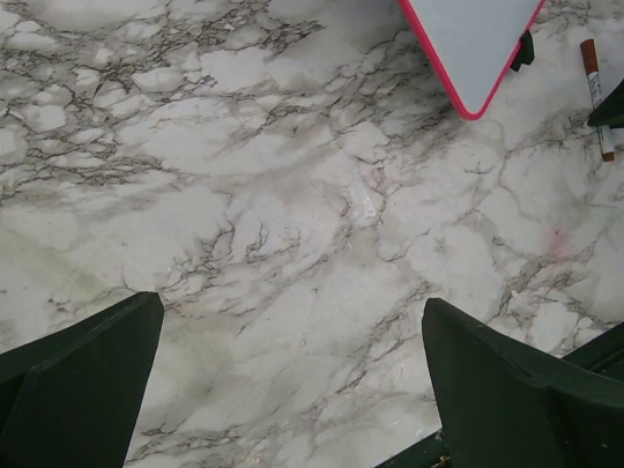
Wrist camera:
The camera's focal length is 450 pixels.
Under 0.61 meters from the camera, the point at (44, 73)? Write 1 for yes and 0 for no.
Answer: 1
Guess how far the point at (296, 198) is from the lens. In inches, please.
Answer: 15.4 inches
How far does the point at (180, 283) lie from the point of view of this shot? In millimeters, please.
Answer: 353 millimeters
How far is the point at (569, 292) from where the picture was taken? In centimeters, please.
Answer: 43.7 centimeters
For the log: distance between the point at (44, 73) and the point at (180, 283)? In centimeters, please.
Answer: 20.4 centimeters
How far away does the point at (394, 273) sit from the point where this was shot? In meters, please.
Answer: 0.398 meters
